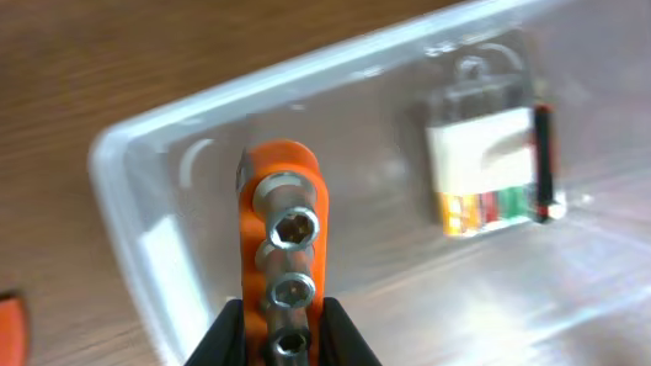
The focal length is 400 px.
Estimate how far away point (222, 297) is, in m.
0.307
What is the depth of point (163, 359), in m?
0.308
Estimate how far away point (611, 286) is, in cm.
33.8
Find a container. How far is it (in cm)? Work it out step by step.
Position in the image: (453, 301)
Edges: (369, 34), (479, 363)
Size in the image = sqrt((479 - 369)**2 + (363 - 34)**2) = 347 px
Real size ~ 28.3 cm
Depth = focal length * real size / size in the image = 400 * 28.3 / 347 = 32.6 cm
